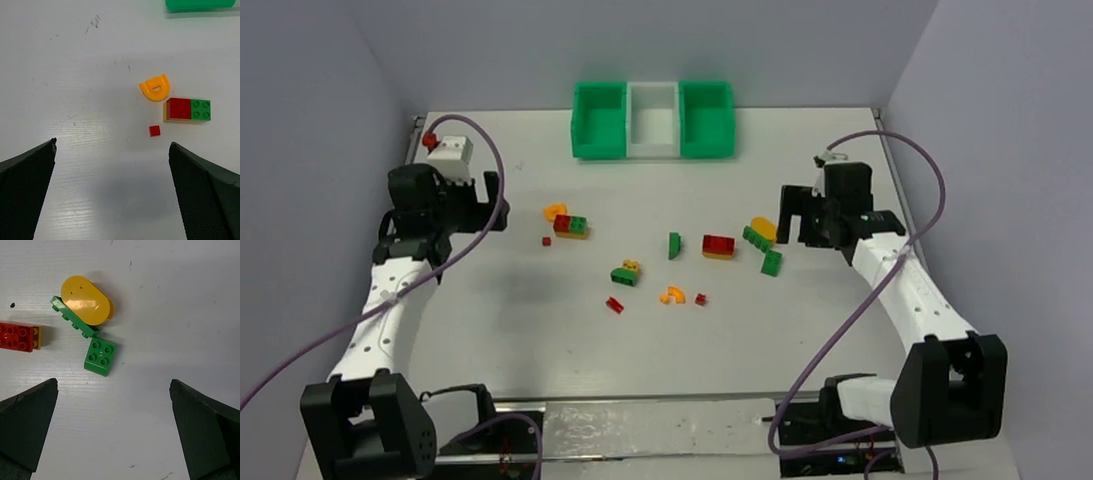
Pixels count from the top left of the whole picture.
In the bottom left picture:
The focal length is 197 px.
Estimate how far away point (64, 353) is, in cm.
27.1
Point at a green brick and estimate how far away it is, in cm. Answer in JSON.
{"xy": [101, 356], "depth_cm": 24.6}
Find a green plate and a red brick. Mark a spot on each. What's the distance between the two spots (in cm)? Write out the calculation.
Green plate: pixel (74, 317), depth: about 22.9 cm
Red brick: pixel (9, 335), depth: about 23.6 cm
Offset in the image plane: about 8.3 cm
Depth offset = 23.6 - 22.9 = 0.7 cm
Straight-line distance = sqrt(offset in the image plane^2 + depth offset^2) = sqrt(8.3^2 + 0.7^2) = 8.3 cm
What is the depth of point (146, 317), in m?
0.249
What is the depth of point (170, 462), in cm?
28.2
